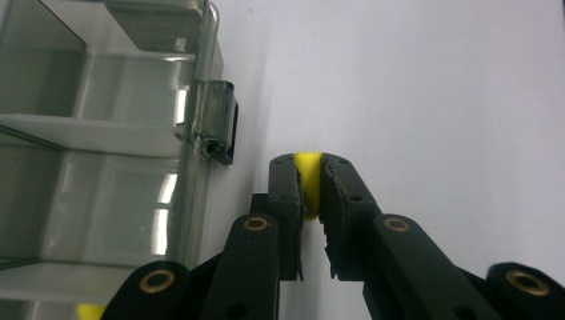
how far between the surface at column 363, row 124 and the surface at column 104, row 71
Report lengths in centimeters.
roughly 12.2 centimeters
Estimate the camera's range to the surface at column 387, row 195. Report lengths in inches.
The camera is 5.0 inches from the surface at column 387, row 195.
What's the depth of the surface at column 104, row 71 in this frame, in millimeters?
Its depth is about 133 millimeters.
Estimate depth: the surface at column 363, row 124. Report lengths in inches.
5.3 inches or so.
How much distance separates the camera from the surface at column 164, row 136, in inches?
3.6 inches or so.
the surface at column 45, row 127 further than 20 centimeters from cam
nope
